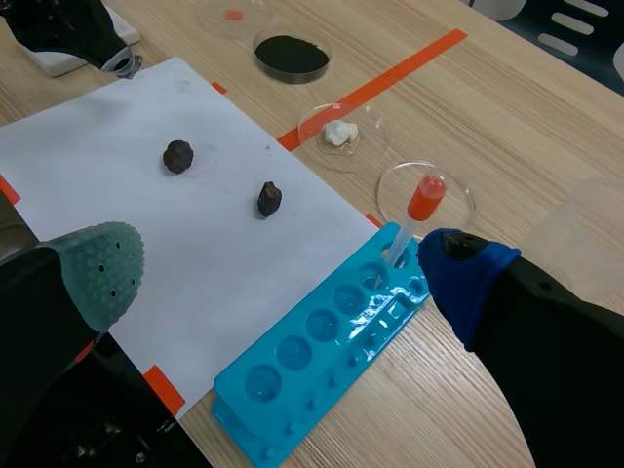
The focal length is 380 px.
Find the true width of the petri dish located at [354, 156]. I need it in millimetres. 92 millimetres
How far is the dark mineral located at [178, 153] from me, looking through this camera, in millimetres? About 326 millimetres.
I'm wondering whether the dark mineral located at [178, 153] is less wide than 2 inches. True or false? True
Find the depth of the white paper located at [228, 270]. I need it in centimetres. Its depth is about 29.7 centimetres.
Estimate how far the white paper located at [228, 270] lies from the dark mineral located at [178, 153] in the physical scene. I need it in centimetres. Just about 11.3 centimetres.
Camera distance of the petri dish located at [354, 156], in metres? Close to 0.372 metres.
